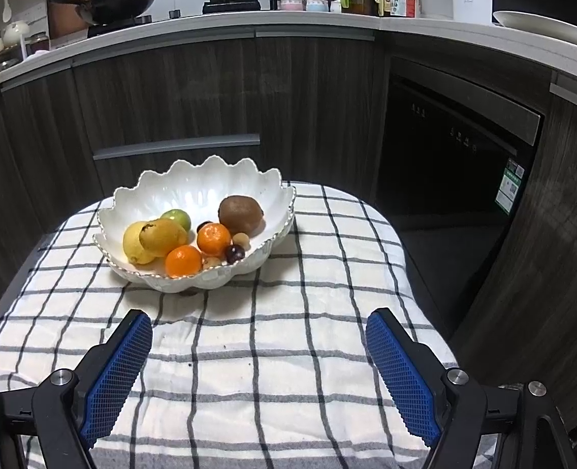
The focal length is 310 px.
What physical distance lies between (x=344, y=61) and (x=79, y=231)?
833mm

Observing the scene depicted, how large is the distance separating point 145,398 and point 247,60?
0.87 metres

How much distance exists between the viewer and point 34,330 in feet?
0.96

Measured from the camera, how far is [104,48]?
0.70m

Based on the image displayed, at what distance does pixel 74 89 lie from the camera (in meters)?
0.76

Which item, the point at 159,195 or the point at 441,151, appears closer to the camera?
the point at 159,195

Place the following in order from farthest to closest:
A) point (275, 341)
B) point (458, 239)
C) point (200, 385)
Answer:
1. point (458, 239)
2. point (275, 341)
3. point (200, 385)

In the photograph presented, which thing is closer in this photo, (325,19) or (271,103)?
(325,19)

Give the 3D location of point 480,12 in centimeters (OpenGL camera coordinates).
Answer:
(57.1, 61.8, -59.6)

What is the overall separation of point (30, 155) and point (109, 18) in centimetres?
60.2

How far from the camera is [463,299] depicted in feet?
1.95

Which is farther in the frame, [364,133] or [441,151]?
[364,133]

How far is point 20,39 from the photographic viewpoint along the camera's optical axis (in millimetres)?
825

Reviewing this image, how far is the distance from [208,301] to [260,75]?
72.7cm

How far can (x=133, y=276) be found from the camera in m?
0.32

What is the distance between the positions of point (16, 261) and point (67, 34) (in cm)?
110.4

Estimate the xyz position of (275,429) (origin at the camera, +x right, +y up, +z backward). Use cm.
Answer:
(-0.8, -17.5, -24.2)

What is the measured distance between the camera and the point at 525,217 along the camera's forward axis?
0.39 metres

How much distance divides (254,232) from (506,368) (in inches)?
20.18

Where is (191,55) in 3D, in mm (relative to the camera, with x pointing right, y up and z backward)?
(-271, 521, -772)

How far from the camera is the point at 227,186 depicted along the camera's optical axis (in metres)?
0.52

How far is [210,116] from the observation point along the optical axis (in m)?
0.90

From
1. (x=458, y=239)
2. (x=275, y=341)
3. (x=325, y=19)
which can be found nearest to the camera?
(x=275, y=341)
